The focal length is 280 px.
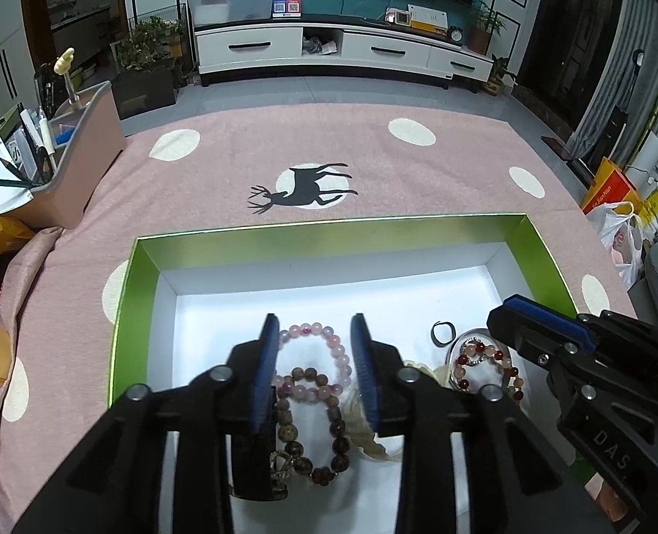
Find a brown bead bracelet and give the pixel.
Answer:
(313, 440)

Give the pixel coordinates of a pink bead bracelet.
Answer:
(313,360)

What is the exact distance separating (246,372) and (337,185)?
0.229 meters

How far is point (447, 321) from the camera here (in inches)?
8.05

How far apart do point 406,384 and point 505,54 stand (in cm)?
282.1

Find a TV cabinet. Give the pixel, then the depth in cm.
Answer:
[340,50], 130.4 cm

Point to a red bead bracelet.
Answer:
(488,366)

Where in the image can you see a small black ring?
[444, 334]

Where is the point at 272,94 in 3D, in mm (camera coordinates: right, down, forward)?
(-289, -906, 1270)

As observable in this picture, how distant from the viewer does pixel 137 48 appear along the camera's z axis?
95.5 centimetres

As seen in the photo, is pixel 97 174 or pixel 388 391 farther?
pixel 97 174

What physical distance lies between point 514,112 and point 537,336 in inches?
97.83

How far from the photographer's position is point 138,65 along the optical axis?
1042 mm

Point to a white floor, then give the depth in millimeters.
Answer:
(405, 298), 213 millimeters

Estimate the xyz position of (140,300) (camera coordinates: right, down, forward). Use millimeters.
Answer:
(-105, 21, 132)

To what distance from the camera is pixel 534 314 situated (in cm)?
10.9

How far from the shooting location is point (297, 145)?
308 millimetres

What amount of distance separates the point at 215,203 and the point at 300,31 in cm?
152.1

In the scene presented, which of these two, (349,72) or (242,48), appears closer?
(242,48)

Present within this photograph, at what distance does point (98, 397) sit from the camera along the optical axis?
5.49 inches

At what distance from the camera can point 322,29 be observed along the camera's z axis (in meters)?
1.222

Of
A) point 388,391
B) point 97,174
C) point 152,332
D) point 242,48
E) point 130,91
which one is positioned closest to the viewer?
point 388,391

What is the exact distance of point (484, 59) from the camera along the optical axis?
1409 millimetres
